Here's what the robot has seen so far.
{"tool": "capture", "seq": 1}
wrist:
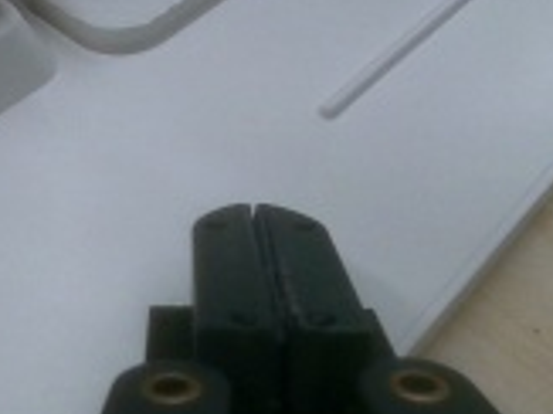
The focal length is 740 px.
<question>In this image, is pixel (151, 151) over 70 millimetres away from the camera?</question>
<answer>Yes.</answer>
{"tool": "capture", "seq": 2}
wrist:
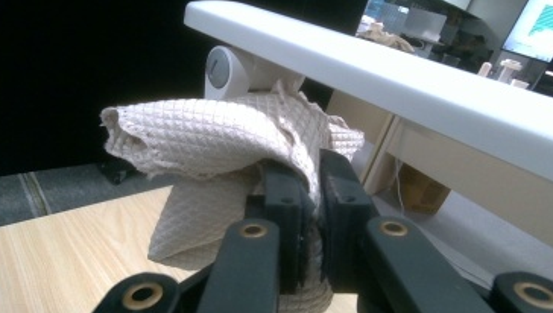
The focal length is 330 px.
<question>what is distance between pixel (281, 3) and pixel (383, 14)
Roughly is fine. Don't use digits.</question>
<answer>Three thousand one hundred seventy-four millimetres.</answer>
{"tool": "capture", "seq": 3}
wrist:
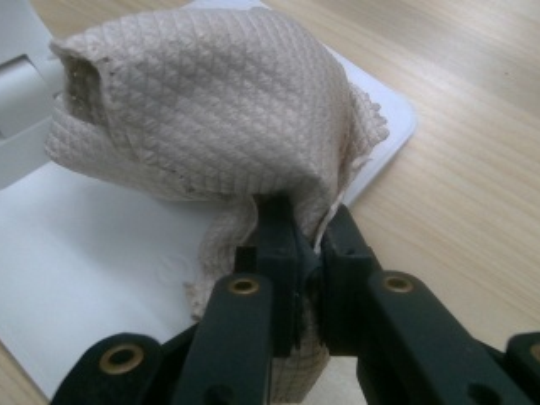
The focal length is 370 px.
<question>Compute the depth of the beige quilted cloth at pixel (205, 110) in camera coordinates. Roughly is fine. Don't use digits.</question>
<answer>Eighty-one millimetres.</answer>
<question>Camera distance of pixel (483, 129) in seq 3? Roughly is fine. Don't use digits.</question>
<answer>One hundred eighty-six millimetres.</answer>
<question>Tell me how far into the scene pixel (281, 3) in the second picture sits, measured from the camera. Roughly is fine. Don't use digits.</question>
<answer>One thousand two hundred forty-nine millimetres.</answer>
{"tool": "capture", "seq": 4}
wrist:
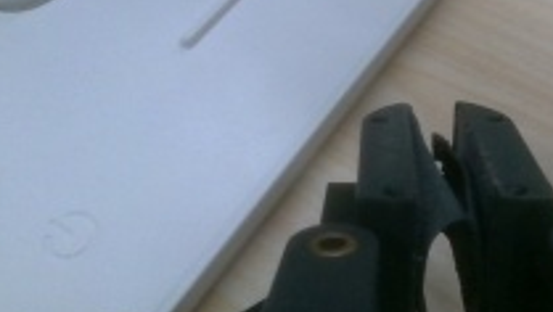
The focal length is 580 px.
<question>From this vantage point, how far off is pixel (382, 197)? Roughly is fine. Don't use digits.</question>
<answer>Seventy-three millimetres.</answer>
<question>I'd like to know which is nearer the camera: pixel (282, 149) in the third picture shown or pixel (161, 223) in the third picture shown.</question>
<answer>Pixel (282, 149) in the third picture shown.</answer>
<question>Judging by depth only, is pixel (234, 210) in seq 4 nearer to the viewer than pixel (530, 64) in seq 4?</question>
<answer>Yes.</answer>
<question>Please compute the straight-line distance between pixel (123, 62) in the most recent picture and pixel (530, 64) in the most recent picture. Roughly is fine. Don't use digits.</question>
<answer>One hundred four millimetres.</answer>
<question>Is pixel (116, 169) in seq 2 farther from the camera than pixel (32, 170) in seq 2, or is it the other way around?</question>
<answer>Pixel (116, 169) in seq 2.</answer>
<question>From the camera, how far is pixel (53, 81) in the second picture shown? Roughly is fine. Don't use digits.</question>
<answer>Nine hundred eighty-two millimetres.</answer>
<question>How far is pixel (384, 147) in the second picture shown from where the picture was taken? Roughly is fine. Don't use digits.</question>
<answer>One thousand seven hundred fifty-seven millimetres.</answer>
